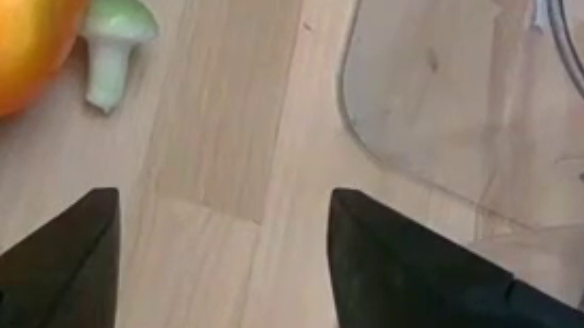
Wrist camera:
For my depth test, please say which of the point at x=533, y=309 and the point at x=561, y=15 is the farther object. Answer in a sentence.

When the point at x=533, y=309 and the point at x=561, y=15 are compared by camera distance, the farther is the point at x=561, y=15.

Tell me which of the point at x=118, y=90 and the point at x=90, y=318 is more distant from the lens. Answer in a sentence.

As for the point at x=118, y=90 and the point at x=90, y=318, the farther away is the point at x=118, y=90.

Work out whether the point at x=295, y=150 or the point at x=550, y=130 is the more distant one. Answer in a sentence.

Depth comparison of the point at x=295, y=150 and the point at x=550, y=130: the farther is the point at x=550, y=130.

